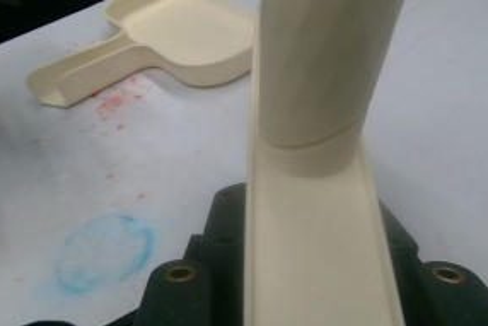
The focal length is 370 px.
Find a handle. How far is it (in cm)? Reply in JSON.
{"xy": [67, 81], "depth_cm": 25.6}
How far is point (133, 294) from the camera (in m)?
0.164
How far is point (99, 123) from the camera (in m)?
0.248
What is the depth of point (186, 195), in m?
0.197
